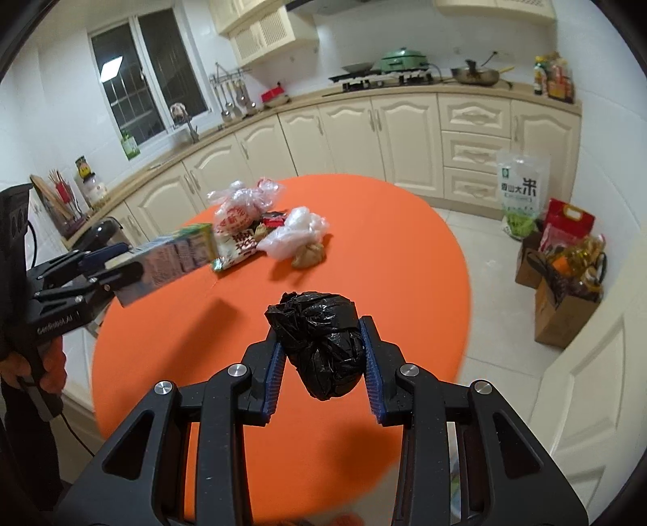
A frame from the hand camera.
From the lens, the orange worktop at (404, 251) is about 26cm away.
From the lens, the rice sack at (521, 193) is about 97cm away.
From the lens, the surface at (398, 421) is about 7cm away.
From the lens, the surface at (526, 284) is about 89cm away.
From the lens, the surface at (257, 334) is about 22cm away.
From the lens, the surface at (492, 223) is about 128cm away.
